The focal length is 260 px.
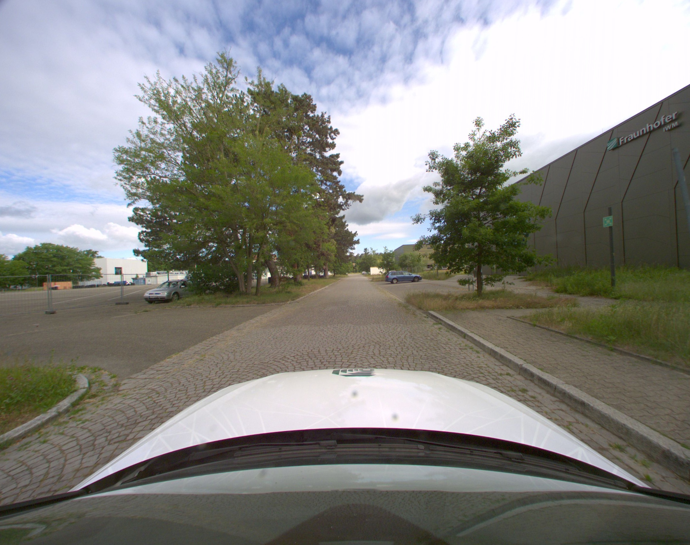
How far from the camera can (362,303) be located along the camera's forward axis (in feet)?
39.7

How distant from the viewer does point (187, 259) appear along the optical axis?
77.7ft

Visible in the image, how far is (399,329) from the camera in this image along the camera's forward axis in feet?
21.9

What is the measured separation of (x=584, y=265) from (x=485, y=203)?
1183 centimetres

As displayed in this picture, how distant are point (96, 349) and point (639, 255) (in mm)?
25789

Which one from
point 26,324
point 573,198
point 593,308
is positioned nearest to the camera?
point 593,308

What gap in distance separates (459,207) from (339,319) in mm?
5612

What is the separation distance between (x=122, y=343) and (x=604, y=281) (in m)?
17.5

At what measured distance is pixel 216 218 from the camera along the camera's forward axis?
1491 centimetres

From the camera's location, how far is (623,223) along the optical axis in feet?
54.8

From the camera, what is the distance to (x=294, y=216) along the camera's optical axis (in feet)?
40.8

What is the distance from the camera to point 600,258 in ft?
60.3

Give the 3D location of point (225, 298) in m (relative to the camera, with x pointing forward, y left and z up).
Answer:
(15.04, 7.26, -1.59)

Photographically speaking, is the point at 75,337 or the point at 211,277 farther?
the point at 211,277

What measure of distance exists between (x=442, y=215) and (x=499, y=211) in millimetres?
2030

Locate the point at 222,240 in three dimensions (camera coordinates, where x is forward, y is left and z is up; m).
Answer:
(16.02, 7.92, 1.84)

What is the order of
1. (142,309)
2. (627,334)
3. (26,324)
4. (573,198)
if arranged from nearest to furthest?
(627,334), (26,324), (142,309), (573,198)

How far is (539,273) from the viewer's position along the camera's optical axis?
20964 millimetres

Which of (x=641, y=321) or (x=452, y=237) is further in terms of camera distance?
(x=452, y=237)

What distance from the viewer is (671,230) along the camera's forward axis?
14.1m

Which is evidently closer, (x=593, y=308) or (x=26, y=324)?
(x=593, y=308)

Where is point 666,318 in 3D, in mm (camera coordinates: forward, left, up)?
(3978, -4875, -721)

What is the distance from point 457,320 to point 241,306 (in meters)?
10.9
